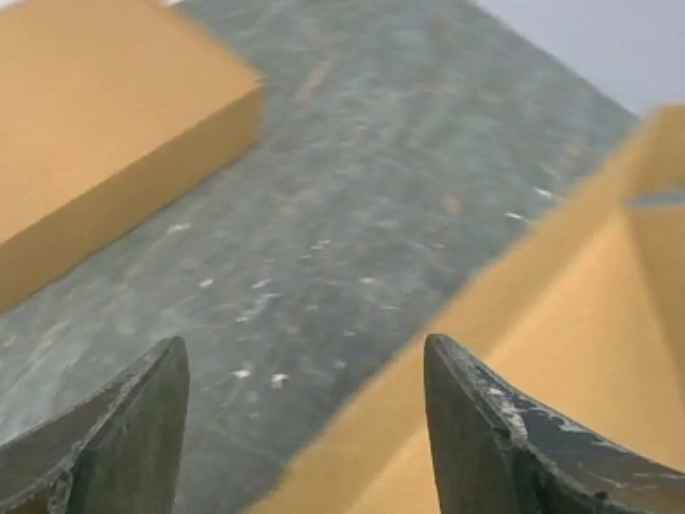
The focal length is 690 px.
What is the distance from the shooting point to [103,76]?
1.643 feet

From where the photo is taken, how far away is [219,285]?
1.636 feet

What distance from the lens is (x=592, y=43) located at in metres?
0.767

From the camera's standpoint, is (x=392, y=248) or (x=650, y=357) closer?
(x=650, y=357)

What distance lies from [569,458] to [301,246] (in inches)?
18.03

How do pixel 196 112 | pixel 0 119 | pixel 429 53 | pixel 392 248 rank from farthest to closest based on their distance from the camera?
pixel 429 53, pixel 392 248, pixel 196 112, pixel 0 119

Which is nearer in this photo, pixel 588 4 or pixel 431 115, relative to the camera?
pixel 431 115

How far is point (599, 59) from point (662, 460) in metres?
0.536

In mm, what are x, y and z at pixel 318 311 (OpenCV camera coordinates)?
(-18, 40, 506)

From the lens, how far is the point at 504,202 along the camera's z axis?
616 mm

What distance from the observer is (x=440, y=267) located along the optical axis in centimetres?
55.7

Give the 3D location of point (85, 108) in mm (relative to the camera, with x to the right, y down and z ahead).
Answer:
(-183, -105, 480)

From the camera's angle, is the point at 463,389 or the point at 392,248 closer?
the point at 463,389

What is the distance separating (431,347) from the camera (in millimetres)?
136

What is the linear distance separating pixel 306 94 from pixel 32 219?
29.8cm

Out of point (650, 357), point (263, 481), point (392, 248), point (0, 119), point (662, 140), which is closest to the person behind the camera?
point (662, 140)

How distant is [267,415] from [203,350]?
63 millimetres

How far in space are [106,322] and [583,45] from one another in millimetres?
599

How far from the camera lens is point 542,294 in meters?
0.297

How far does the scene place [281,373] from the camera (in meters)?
0.470

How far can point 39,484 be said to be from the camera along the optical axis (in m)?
0.073

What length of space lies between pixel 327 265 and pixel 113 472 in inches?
17.38

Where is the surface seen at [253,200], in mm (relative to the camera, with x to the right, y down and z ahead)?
(-72, -45, 550)
